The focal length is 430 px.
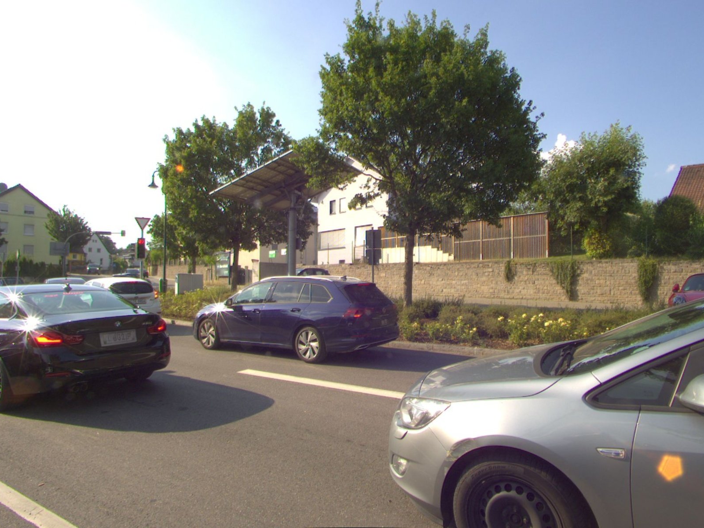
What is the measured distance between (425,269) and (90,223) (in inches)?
1889

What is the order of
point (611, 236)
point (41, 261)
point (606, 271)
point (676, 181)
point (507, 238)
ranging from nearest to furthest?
point (606, 271) < point (611, 236) < point (507, 238) < point (676, 181) < point (41, 261)

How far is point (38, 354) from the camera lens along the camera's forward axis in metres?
4.63

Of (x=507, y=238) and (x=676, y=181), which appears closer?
(x=507, y=238)

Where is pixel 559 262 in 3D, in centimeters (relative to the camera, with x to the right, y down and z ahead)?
(1030, -6, 2137)

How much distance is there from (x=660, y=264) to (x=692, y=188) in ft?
72.7

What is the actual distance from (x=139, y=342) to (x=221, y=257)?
47.3m

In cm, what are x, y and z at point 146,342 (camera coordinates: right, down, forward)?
(-261, 96, 547)

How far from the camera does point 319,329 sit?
7348 mm

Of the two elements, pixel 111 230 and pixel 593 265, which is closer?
pixel 593 265

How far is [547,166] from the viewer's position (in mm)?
9478

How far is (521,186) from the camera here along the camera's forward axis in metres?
9.72

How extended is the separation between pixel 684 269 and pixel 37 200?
7265 cm

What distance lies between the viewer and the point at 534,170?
9.73m

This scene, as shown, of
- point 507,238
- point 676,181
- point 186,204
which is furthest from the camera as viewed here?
point 676,181

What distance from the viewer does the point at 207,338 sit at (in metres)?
8.95

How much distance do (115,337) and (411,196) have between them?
7627mm

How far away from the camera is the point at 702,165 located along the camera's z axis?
36.6 metres

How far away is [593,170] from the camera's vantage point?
72.4 ft

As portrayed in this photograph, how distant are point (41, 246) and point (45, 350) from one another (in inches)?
2726

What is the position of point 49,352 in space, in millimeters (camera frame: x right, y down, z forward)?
(-3206, 908, 4587)

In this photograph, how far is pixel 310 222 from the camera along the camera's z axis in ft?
65.1

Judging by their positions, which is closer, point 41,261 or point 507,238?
point 507,238
